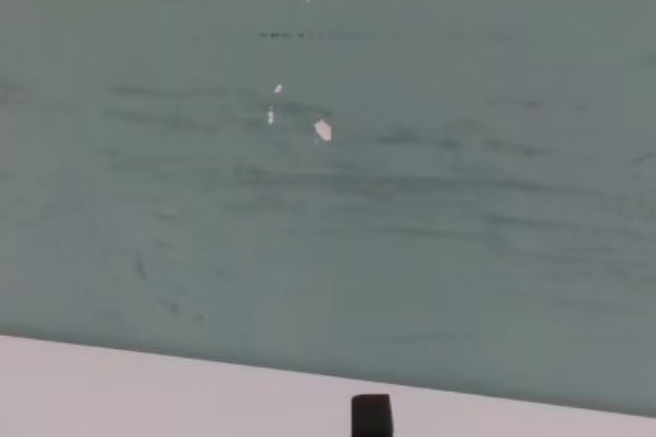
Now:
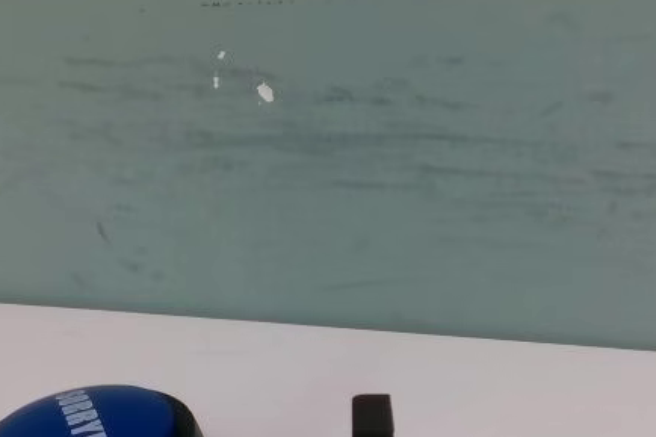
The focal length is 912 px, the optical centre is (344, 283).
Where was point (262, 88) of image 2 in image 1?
[319, 125]
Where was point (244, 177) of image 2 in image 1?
[294, 219]
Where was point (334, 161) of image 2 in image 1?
[394, 205]
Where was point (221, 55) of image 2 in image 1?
[278, 88]
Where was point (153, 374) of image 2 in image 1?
[190, 430]
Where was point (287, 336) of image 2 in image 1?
[335, 391]
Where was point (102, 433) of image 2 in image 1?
out of view
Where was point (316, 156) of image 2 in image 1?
[374, 200]
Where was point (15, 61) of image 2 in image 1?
[57, 86]
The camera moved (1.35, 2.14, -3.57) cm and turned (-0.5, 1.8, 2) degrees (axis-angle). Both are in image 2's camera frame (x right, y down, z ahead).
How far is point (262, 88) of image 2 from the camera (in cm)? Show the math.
Same point in image 1: (319, 125)
Lens distortion: small
With the camera's turn undone = (319, 125) rotated by (0.5, -1.8, -2) degrees = (285, 118)
Disparity in y = 118 - 88 = 30 px
Pixels from centre = 118 - 283 = -165 px
Depth = (focal length * move down - pixels from centre * move ahead) / disparity = (912 * 2.14 - (-165) * (-3.57)) / 30 = (1951.68 - 589.05) / 30 = 1362.63 / 30 = 45.4 cm
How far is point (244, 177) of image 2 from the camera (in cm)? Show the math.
Same point in image 1: (294, 219)
Lens distortion: small
With the camera's turn undone = (294, 219) rotated by (0.5, -1.8, -2) degrees = (263, 213)
Disparity in y = 213 - 177 = 36 px
Pixels from centre = 213 - 283 = -70 px
Depth = (focal length * move down - pixels from centre * move ahead) / disparity = (912 * 2.14 - (-70) * (-3.57)) / 36 = (1951.68 - 249.9) / 36 = 1701.78 / 36 = 47.3 cm
